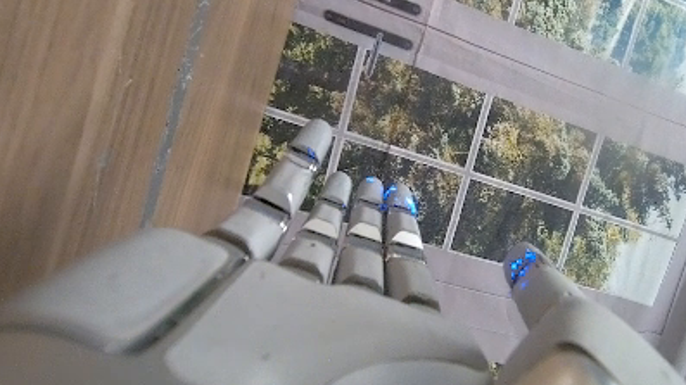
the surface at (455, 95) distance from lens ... 54.6 cm
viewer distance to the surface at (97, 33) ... 20.1 cm
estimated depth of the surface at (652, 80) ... 52.3 cm
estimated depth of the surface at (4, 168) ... 17.7 cm
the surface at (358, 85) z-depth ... 55.0 cm
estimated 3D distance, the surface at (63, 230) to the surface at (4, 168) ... 5.4 cm
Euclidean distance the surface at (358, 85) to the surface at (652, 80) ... 46.1 cm
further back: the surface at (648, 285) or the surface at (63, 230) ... the surface at (648, 285)
